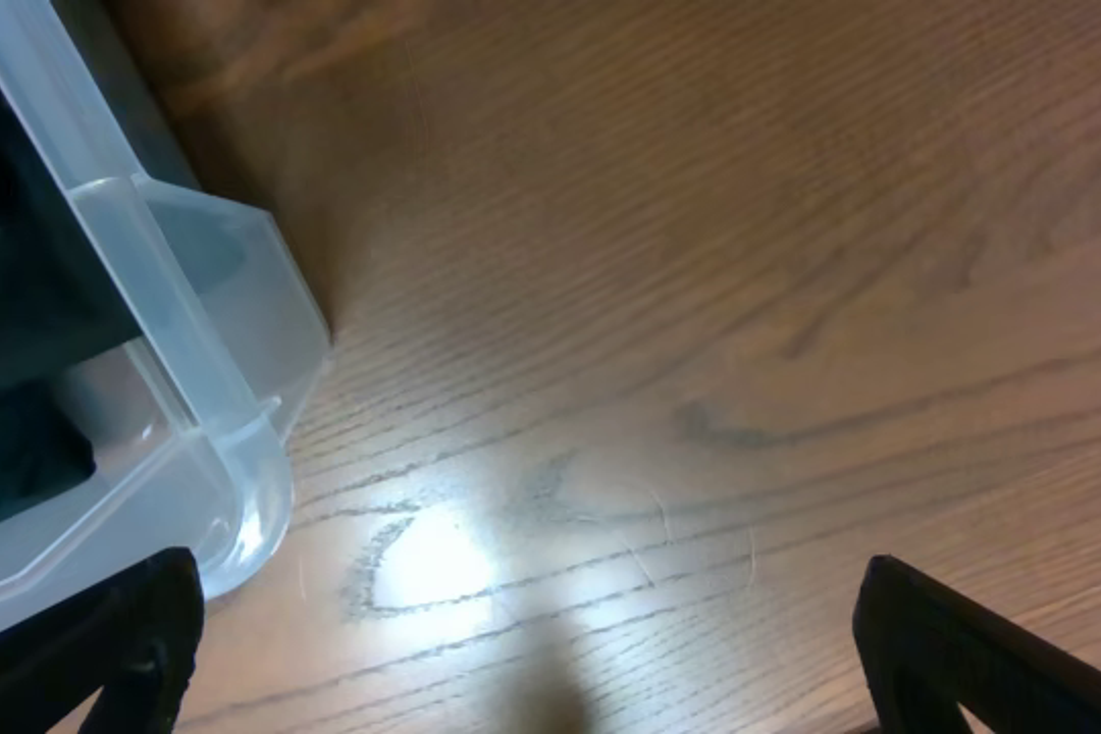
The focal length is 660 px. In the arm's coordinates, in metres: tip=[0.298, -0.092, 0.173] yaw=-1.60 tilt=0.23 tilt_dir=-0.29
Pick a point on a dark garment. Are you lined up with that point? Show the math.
Dark garment: at (1, 302)
Going straight down, the gripper lands at: (503, 359)
Offset right in the picture ~ -0.152 m
Offset up in the picture ~ 0.032 m
Picture right, in the arm's axes = (cos(yaw), sin(yaw)) = (cos(-1.60), sin(-1.60)) = (-0.029, -1.000)
Picture up, in the arm's axes = (-sin(yaw), cos(yaw)) = (1.000, -0.029)
Move = offset right * picture right + offset up * picture up = -0.152 * (-0.029, -1.000) + 0.032 * (1.000, -0.029) = (0.036, 0.151) m
New position = tip + move = (0.298, -0.092) + (0.036, 0.151) = (0.334, 0.059) m
Distance to move = sqrt(0.036**2 + 0.151**2) = 0.155 m
Lined up (within 0.02 m)? 0.155 >= 0.02, so no
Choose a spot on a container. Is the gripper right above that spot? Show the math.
Container: at (182, 370)
Going straight down, the gripper lands at: (503, 359)
Offset right in the picture ~ -0.070 m
Offset up in the picture ~ 0.024 m
Picture right, in the arm's axes = (cos(yaw), sin(yaw)) = (cos(-1.60), sin(-1.60)) = (-0.029, -1.000)
Picture up, in the arm's axes = (-sin(yaw), cos(yaw)) = (1.000, -0.029)
Move = offset right * picture right + offset up * picture up = -0.070 * (-0.029, -1.000) + 0.024 * (1.000, -0.029) = (0.026, 0.069) m
New position = tip + move = (0.298, -0.092) + (0.026, 0.069) = (0.324, -0.023) m
Distance to move = sqrt(0.026**2 + 0.069**2) = 0.074 m
Lined up (within 0.02 m)? 0.074 >= 0.02, so no
